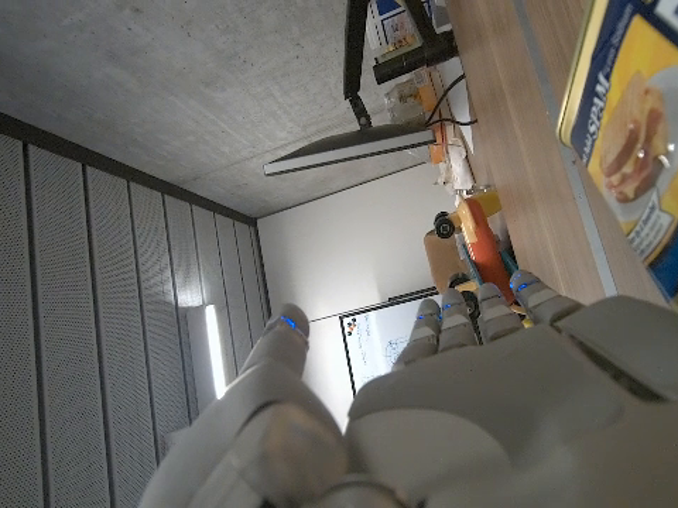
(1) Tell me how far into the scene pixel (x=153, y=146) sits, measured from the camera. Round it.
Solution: 5 feet
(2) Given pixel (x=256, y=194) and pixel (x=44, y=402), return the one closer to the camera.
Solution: Pixel (x=44, y=402)
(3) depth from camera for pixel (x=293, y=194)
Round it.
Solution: 8 feet
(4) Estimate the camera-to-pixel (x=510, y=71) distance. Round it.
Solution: 1 foot
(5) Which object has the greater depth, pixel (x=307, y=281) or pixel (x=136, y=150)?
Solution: Pixel (x=307, y=281)
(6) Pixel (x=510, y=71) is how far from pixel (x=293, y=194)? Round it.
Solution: 7 feet
